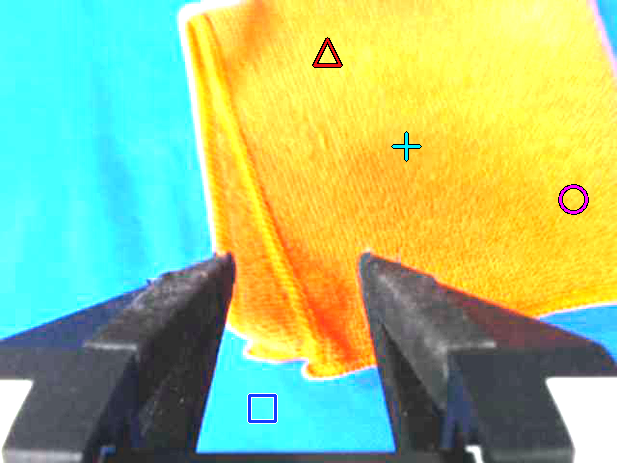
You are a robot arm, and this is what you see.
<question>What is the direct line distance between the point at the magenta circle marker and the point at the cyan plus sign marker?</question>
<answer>Approximately 0.063 metres</answer>
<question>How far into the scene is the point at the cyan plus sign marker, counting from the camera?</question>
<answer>Approximately 0.236 metres</answer>
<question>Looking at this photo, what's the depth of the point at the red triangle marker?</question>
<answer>Approximately 0.244 metres</answer>
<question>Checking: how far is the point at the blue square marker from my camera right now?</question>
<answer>Approximately 0.234 metres</answer>
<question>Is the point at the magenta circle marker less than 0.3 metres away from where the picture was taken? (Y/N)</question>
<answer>Y</answer>
